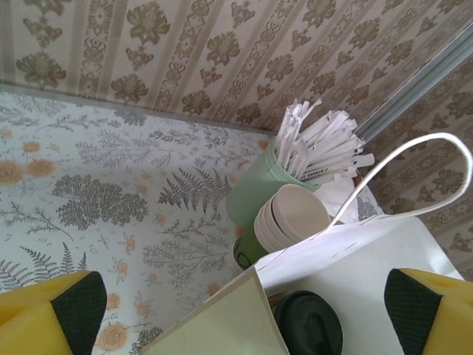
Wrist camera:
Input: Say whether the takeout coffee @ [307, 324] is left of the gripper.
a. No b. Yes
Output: a.
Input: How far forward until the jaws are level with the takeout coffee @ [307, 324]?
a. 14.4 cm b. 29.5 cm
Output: a.
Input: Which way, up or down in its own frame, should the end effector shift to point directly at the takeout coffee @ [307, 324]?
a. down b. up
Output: a.
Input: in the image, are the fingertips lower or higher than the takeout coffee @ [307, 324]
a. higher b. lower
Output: a.
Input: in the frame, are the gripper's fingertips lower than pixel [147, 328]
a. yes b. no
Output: b.
